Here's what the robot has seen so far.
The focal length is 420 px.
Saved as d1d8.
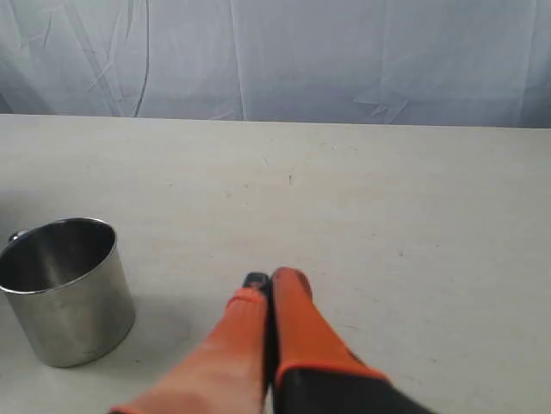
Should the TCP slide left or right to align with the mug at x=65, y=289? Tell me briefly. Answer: Hmm, left.
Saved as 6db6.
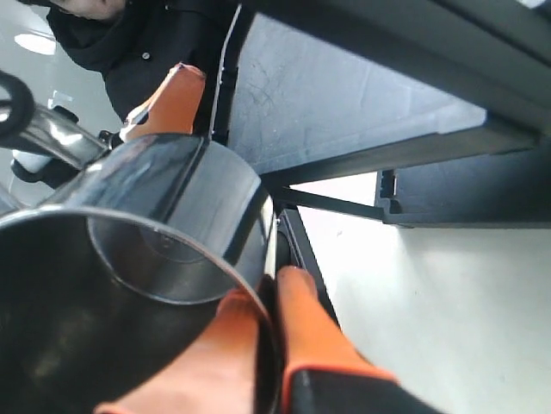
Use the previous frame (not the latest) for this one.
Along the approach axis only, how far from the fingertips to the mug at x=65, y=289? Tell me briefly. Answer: Roughly 0.138 m.
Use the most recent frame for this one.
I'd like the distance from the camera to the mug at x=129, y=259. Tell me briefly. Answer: Depth: 0.159 m.
